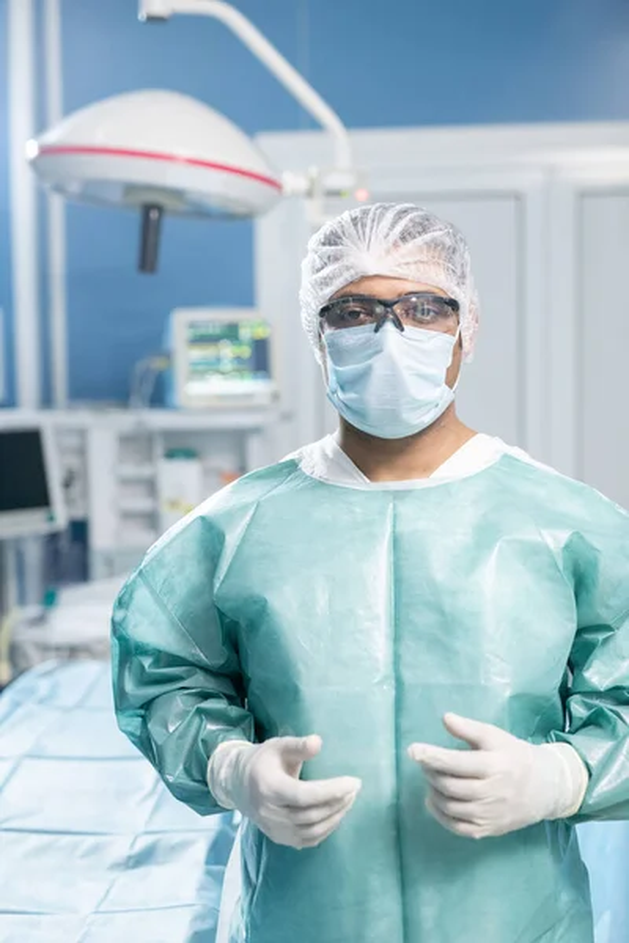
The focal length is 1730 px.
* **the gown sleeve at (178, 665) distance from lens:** 199cm
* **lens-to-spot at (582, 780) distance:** 185cm
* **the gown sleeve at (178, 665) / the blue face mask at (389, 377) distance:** 41cm
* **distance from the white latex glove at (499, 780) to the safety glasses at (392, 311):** 52cm
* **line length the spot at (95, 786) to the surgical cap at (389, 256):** 121cm
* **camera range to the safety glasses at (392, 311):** 192cm
